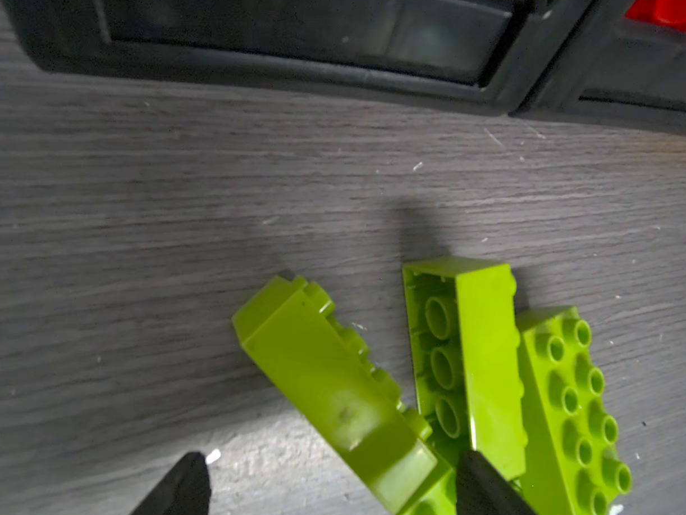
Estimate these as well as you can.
> Tallying items from right to left across the image, does the green brick at x=458, y=293 get tallied before the lime green lego at x=301, y=347?
A: no B: yes
B
> Suppose a tracker confused the two and placed the lime green lego at x=301, y=347 at the green brick at x=458, y=293's location. In the image, is its error toward the right or left?
A: left B: right
B
